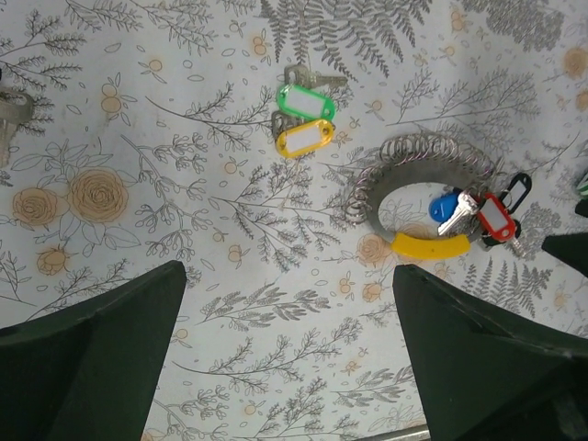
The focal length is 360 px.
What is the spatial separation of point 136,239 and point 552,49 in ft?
1.376

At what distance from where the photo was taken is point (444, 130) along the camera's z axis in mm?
322

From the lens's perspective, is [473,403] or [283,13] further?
[283,13]

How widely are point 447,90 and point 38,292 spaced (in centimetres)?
36.8

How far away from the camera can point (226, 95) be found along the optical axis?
27.0 cm

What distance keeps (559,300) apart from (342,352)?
25.2 centimetres

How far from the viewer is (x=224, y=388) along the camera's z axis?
0.293 m

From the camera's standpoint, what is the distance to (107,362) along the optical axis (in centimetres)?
8.8

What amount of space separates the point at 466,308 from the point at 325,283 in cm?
21.6

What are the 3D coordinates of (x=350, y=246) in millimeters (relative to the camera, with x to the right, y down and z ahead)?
(47, 18, 309)

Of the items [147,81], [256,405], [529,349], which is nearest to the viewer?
[529,349]

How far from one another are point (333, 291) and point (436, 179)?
0.445ft

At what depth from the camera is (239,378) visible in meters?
0.295

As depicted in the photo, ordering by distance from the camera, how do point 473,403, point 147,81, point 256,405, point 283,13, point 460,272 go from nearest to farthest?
point 473,403 → point 147,81 → point 283,13 → point 256,405 → point 460,272

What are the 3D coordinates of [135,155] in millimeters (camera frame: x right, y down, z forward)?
(-116, -51, 258)

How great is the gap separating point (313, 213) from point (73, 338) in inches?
9.19

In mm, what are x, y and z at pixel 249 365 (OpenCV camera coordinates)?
(-39, 116, 296)

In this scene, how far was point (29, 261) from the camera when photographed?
0.810 ft

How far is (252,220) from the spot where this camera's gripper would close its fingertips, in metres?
0.141

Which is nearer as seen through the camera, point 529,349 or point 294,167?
point 529,349

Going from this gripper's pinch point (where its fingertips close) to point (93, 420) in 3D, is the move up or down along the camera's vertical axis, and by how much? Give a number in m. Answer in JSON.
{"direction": "down", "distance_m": 0.027}

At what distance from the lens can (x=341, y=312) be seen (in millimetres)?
313

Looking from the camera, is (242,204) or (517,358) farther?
(242,204)

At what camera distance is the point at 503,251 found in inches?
13.91

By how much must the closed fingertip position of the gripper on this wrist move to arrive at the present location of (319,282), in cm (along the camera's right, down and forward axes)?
(2.3, 3.0, 15.6)

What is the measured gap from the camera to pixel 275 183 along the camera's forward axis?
0.940 ft

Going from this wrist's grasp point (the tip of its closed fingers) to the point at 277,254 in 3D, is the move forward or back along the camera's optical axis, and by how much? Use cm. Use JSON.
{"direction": "forward", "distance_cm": 14.4}
